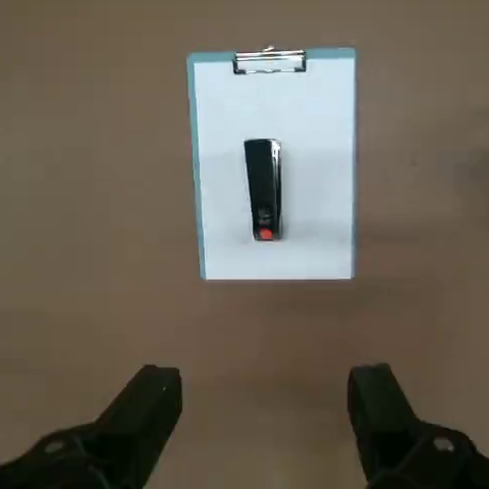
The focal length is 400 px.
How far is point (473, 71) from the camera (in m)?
0.503
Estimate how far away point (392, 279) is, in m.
0.561
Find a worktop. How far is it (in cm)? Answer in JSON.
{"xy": [64, 254], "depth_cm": 57.7}
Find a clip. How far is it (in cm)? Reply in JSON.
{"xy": [269, 64], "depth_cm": 50.9}
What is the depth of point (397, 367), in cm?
58.7
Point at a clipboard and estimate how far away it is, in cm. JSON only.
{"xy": [198, 173], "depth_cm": 54.4}
